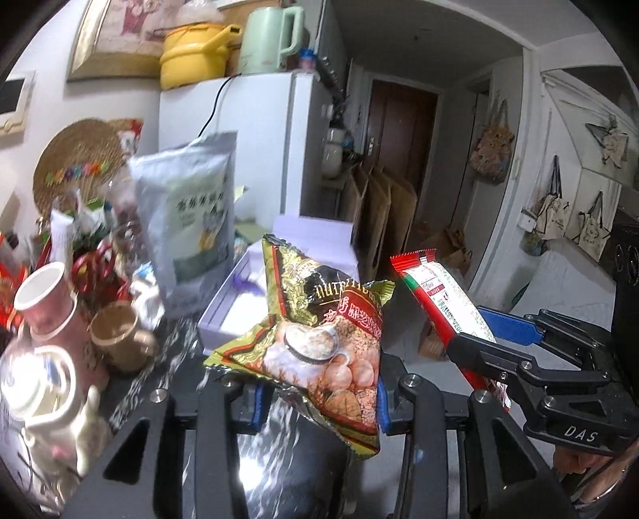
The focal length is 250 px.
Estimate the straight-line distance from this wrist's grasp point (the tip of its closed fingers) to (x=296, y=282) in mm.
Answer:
49

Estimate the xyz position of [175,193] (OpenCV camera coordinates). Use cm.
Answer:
(-19.8, -10.6, 28.8)

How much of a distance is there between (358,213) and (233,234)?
340 millimetres

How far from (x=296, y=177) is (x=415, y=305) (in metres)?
1.397

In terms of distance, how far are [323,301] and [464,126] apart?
117.48 inches

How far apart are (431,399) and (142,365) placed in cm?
37.0

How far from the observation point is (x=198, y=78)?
478mm

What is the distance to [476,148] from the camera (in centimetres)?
135.2

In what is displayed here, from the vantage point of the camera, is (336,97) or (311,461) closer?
(311,461)

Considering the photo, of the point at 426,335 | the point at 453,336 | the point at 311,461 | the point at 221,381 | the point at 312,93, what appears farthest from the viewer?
the point at 426,335

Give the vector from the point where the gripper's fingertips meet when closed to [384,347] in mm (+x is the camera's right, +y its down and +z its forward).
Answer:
(373, 400, 1175)

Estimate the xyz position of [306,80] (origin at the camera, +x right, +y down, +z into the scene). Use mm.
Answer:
(-29, -471, 474)

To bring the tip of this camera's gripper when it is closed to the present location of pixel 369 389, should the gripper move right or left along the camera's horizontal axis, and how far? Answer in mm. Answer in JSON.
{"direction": "right", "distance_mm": 18}

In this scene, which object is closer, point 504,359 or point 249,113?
point 504,359

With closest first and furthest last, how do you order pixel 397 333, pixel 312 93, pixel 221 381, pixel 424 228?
pixel 221 381 → pixel 312 93 → pixel 397 333 → pixel 424 228

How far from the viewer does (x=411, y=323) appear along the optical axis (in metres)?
1.496

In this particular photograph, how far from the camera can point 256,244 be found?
511 millimetres

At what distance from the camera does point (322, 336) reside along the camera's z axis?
7.4cm

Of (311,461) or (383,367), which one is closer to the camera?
(383,367)

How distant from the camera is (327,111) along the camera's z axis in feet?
2.410

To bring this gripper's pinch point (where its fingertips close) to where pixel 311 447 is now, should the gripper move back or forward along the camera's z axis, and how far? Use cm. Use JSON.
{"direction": "forward", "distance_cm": 9.7}

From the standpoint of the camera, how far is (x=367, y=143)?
9.867 ft

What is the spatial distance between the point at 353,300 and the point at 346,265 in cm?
38.7

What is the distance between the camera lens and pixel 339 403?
0.230ft

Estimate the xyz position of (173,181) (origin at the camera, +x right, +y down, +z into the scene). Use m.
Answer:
(-0.199, -0.121, 0.278)

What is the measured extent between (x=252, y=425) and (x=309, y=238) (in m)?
0.618

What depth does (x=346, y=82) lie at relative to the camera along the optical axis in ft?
6.499
